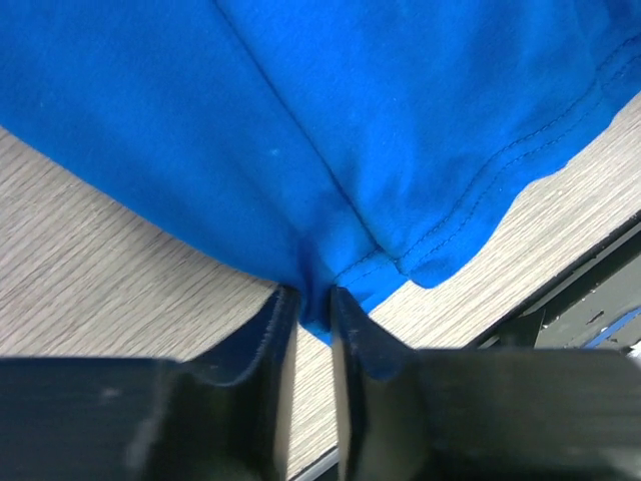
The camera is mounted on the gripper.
- If you measured straight from the spot at pixel (369, 214) to the spot at pixel (581, 271) with a ruler, what would you get? Answer in a sentence.
- The Euclidean distance from the spot at pixel (369, 214) to the spot at pixel (581, 271) measures 19.0 cm.
- Which is nearer in depth, the spot at pixel (581, 271) or the spot at pixel (566, 57)? Answer in a sentence.
- Between the spot at pixel (566, 57) and the spot at pixel (581, 271), the nearer to the camera turns out to be the spot at pixel (566, 57).
- Looking at this photo, what's the depth of the spot at pixel (502, 52)? Answer in a sentence.
- The depth at the spot at pixel (502, 52) is 12.8 cm.
- How far back from the lens is the spot at pixel (73, 344)? Answer in a sentence.
- The spot at pixel (73, 344) appears at a camera distance of 13.2 cm.
